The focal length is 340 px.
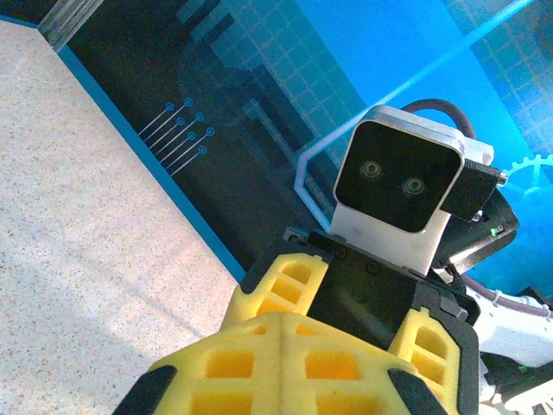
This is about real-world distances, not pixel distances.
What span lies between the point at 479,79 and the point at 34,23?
83.7cm

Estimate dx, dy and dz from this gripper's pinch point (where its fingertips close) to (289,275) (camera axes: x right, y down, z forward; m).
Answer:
(0.004, -0.007, 0.044)

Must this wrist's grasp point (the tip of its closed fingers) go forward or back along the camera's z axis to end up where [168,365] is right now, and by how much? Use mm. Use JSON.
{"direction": "back", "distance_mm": 29}

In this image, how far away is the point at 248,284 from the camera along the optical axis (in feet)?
0.396

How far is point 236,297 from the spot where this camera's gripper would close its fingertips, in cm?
2.7

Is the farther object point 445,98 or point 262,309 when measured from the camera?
point 445,98

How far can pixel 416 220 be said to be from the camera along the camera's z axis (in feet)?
0.467

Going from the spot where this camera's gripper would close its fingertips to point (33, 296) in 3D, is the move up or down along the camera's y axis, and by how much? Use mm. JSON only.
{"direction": "down", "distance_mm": 62}

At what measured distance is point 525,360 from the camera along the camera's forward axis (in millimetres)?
351

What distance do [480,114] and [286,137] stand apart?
1.175 ft

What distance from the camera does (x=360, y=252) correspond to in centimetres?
15.6

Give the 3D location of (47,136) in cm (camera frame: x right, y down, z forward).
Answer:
(-34.3, -10.6, 49.9)

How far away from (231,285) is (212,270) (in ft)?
0.175

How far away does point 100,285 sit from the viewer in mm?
430

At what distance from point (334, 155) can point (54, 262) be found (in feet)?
1.638

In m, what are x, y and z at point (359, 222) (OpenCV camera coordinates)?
(0.039, 0.007, 0.160)

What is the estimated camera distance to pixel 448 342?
0.119 m

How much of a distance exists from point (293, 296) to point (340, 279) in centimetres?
3.9

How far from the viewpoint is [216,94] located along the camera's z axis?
679 mm

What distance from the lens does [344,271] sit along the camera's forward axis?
0.156m

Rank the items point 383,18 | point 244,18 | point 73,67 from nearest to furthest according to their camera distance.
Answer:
point 383,18 < point 244,18 < point 73,67

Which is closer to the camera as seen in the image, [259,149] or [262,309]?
[262,309]

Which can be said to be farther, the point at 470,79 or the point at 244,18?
the point at 244,18

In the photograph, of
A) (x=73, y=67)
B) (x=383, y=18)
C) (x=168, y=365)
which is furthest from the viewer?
(x=73, y=67)

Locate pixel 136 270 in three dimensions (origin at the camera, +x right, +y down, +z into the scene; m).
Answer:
(-0.207, 0.093, 0.495)

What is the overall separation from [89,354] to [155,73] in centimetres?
54.3

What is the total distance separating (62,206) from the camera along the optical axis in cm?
45.0
